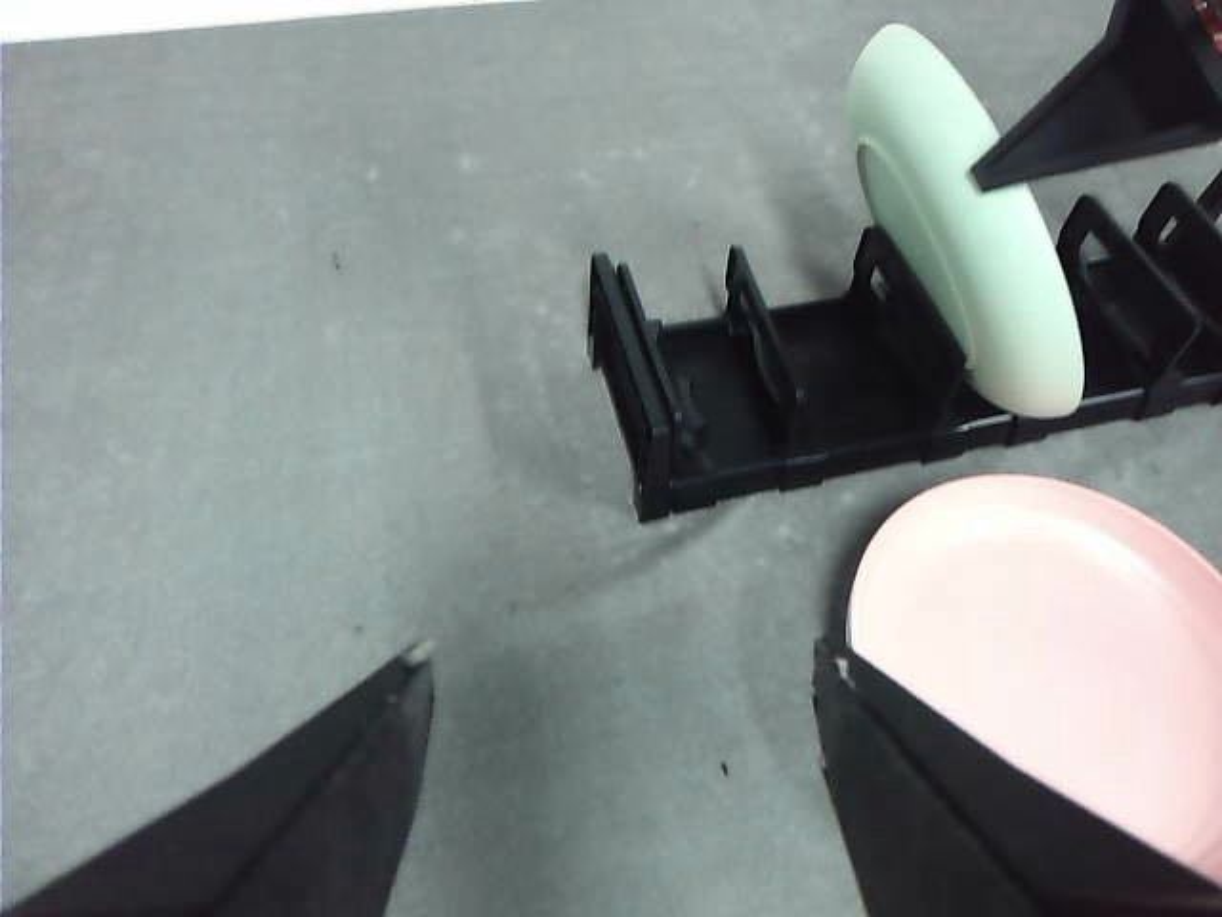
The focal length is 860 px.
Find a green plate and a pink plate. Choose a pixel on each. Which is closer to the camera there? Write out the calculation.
Green plate: at (965, 230), depth ≈ 34.5 cm
Pink plate: at (1051, 612), depth ≈ 43.2 cm
Depths: 34.5 < 43.2
Answer: green plate
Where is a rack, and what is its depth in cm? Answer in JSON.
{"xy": [764, 409], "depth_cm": 48.0}
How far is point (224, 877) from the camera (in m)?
0.072
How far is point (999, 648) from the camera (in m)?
0.420
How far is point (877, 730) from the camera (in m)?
0.095
